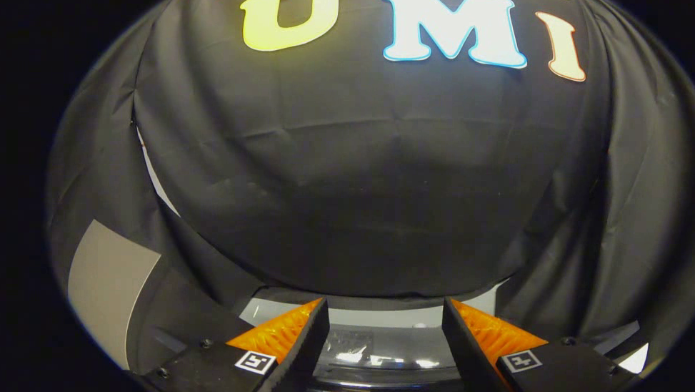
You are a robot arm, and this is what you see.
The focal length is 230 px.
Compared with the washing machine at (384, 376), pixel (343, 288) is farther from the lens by 764 mm.
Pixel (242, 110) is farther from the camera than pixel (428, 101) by 86 mm.
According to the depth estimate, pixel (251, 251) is 873 mm from the camera.
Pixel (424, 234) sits 717 mm from the camera.
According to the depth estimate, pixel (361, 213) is 710 mm from the camera.
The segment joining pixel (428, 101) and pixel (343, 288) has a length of 897 mm.
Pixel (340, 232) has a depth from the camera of 766 mm.
